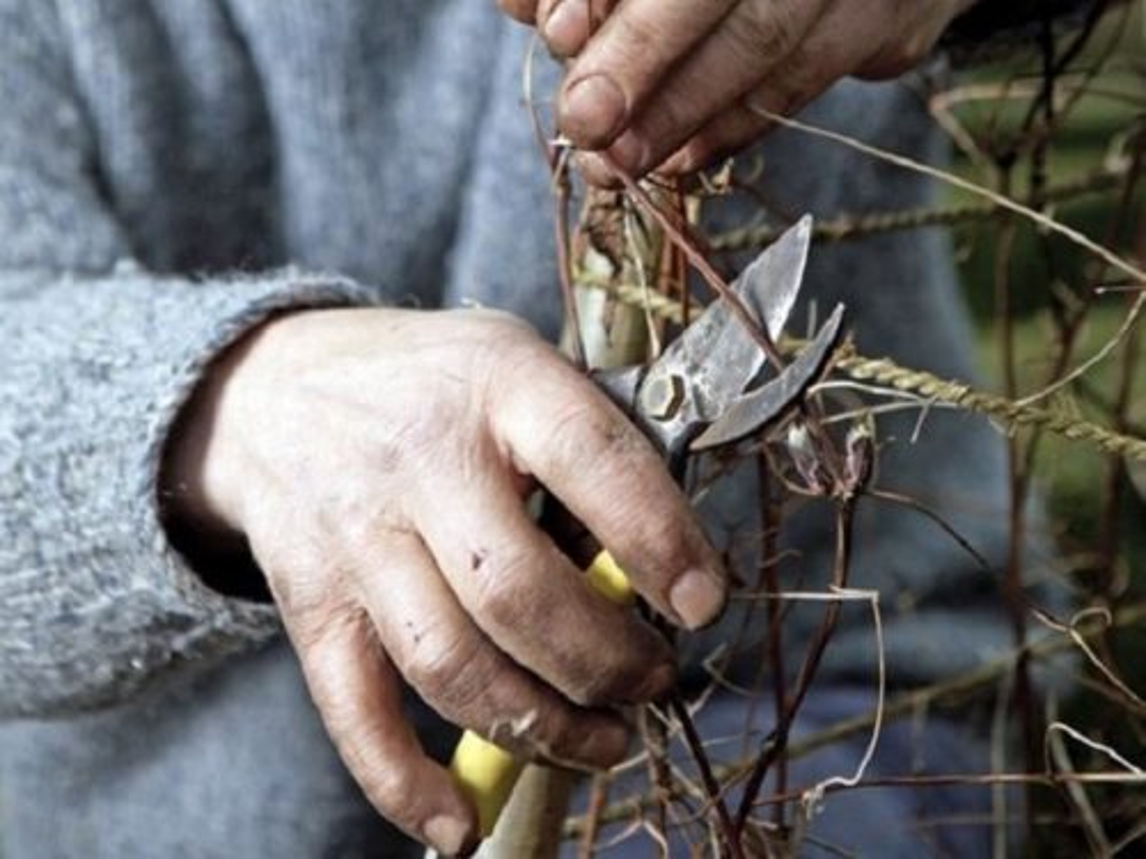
### Any idea how wide the yellow shear handle at 493,759 is? I need it in m.
Around 0.020 metres

### Do you know how wide the metal shear blade at 713,351 is? I need it in m.
Around 0.022 metres

### What is the true 3D distance from the metal shear blade at 713,351 to the yellow shear handle at 493,759? I need it in m.
Around 0.163 metres

### Tell me how long the metal shear blade at 713,351 is, end to end. I need it in m.
Around 0.074 metres

### please estimate depth for the pruning shears at 684,427
I need it in m.
Around 0.971 metres

